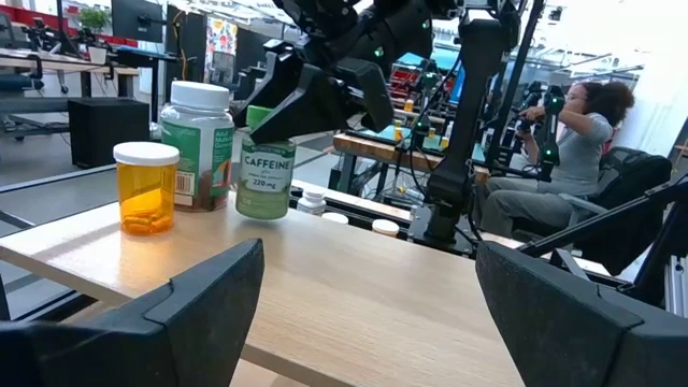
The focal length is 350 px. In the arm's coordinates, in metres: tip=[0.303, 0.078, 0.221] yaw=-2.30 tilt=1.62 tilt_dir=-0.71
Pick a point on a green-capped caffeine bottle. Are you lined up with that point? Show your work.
Green-capped caffeine bottle: at (264, 171)
Spot straight below the gripper: below the picture
Gap right in the picture ≈ -0.079 m
Gap up in the picture ≈ 0.201 m
Picture right, in the arm's axes = (cos(yaw), sin(yaw)) = (cos(-2.30), sin(-2.30)) = (-0.666, -0.746)
Picture up, in the arm's axes = (-sin(yaw), cos(yaw)) = (0.746, -0.666)
Move = gap right · picture right + gap up · picture up = -0.079 · (-0.666, -0.746) + 0.201 · (0.746, -0.666) = (0.203, -0.075) m
Target = tip + move = (0.303, 0.078) + (0.203, -0.075) = (0.506, 0.003) m
Distance to move = √(0.203² + (-0.075)²) = 0.216 m
Lined up (within 0.02 m)? 0.216 ≥ 0.02, so no
